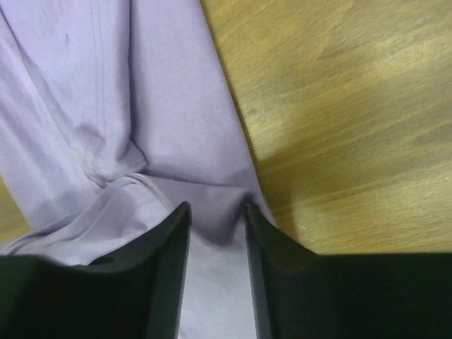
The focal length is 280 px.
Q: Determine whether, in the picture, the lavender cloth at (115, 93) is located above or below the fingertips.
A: above
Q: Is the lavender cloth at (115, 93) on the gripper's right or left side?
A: left
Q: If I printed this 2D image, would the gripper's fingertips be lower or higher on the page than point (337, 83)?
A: lower
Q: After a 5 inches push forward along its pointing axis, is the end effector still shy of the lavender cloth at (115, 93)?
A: no
